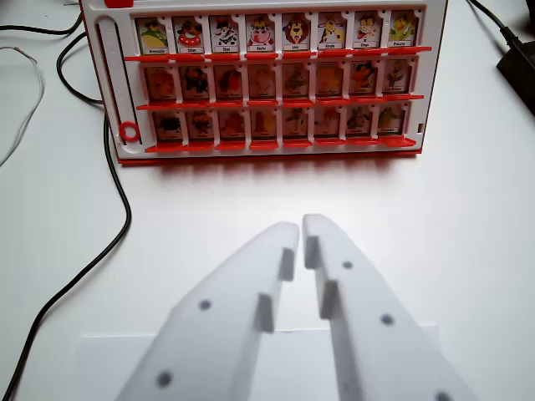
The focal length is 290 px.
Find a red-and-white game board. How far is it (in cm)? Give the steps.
Pixel: (267, 83)
Edge pixels: (99, 81), (432, 81)
Apparent size = 432 - 99 = 333 px
Actual size ≈ 30.6 cm
Depth = focal length · actual size / apparent size = 290 · 30.6 / 333 = 26.6 cm
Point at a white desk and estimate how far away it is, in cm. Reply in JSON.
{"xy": [451, 200], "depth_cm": 28.1}
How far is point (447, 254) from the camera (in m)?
0.26
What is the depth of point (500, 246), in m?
0.26
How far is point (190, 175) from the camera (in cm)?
29.6
